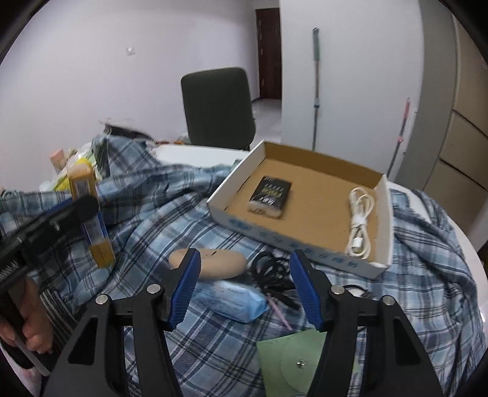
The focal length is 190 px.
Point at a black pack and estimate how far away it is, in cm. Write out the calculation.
Position in the image: (270, 194)
Endpoints: (253, 192), (286, 202)
Apparent span = sqrt((286 - 253)^2 + (202 - 192)^2) = 34 px
Real span ≈ 4.9 cm
Distance from the camera = focal length * real span / apparent span = 190 * 4.9 / 34 = 27.4 cm
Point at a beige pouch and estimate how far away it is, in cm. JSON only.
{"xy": [219, 263], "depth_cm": 15.8}
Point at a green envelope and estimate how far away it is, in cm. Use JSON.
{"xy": [293, 360], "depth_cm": 12.7}
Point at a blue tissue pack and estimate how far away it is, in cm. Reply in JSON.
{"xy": [231, 299], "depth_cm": 15.5}
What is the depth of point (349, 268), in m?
0.186
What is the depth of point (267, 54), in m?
2.856
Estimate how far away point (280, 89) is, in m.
3.284
